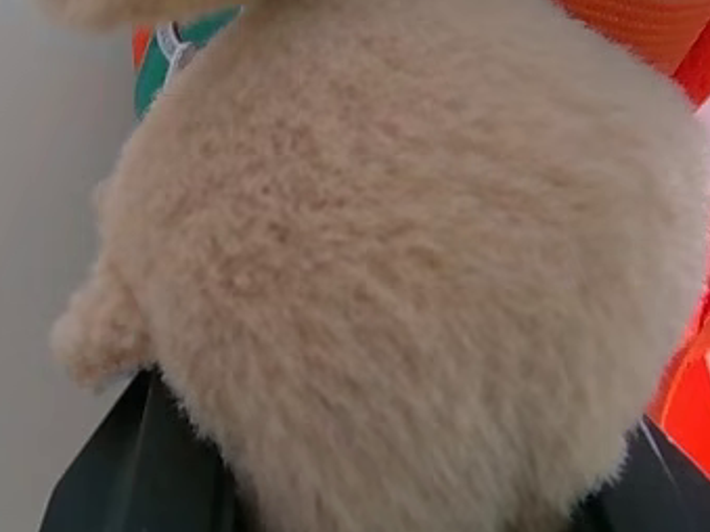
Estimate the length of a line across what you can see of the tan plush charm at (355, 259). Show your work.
Real size ≈ 5.4 cm
Endpoints: (89, 274), (706, 241)
Size in pixels = √((706 - 89)² + (274 - 241)²) = 618 px
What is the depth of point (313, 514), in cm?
6.3
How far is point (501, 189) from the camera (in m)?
0.06
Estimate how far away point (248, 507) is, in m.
0.07
